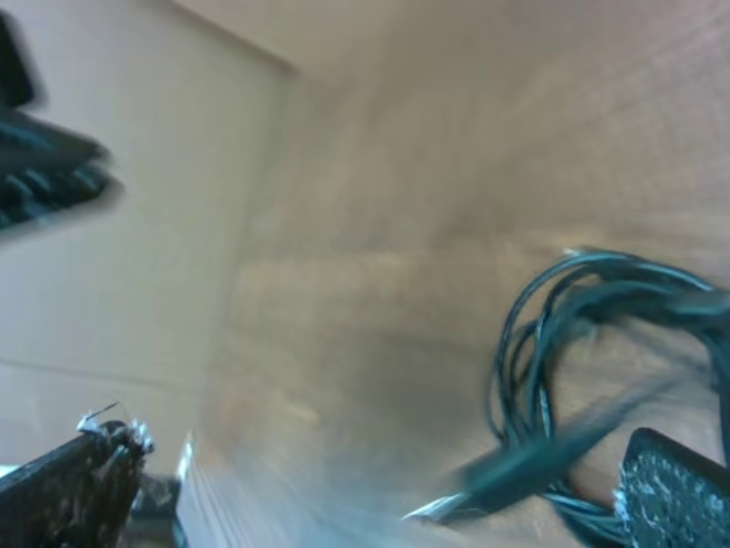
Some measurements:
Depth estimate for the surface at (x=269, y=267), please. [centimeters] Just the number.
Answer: 74
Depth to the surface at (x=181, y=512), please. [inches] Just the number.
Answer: 32
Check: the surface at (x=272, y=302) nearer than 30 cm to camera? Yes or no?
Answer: no
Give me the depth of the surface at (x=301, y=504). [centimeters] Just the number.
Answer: 47
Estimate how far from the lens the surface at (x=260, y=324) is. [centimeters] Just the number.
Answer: 71
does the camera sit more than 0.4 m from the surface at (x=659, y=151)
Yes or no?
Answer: no
